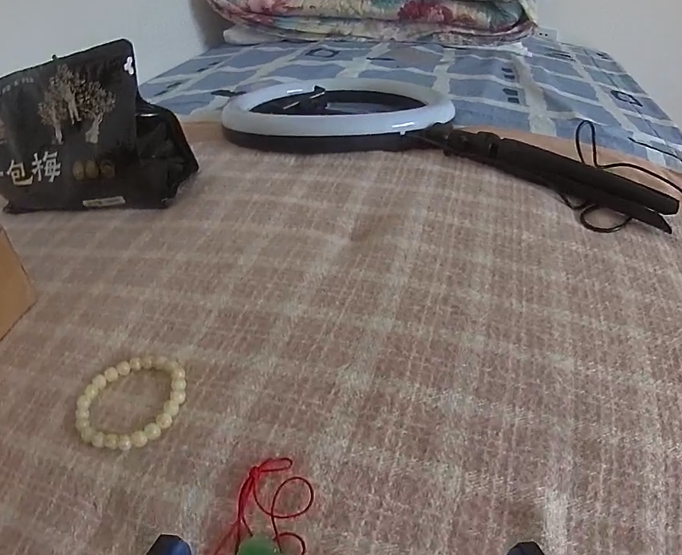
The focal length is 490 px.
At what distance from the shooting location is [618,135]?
568 millimetres

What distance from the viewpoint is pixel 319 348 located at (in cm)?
24.8

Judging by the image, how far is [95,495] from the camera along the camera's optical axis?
0.184 meters

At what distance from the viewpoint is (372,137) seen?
1.447ft

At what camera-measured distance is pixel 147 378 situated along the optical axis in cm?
23.8

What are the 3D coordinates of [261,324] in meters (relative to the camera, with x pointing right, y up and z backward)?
(-0.043, -0.025, -0.265)

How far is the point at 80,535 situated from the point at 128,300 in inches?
6.15

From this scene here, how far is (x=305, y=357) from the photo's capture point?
0.244 meters

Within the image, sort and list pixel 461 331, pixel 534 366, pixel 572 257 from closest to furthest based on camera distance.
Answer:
pixel 534 366
pixel 461 331
pixel 572 257

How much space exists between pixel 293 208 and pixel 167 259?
0.100m

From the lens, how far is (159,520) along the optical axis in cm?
17.4

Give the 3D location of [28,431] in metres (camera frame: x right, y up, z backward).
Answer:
(-0.167, -0.070, -0.213)

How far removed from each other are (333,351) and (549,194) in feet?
0.832

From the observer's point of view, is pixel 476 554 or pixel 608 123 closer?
pixel 476 554

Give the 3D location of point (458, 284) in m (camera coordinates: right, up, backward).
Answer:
(0.069, -0.003, -0.288)

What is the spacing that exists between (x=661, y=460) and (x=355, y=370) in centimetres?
15.6

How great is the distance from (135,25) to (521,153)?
0.860 meters

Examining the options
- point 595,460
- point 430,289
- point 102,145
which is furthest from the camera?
point 102,145

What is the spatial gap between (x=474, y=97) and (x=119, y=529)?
2.244ft

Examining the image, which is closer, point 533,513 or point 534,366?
point 533,513

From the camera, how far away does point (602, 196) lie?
0.369 m

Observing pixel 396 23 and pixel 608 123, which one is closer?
pixel 608 123

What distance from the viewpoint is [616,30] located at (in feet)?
3.950
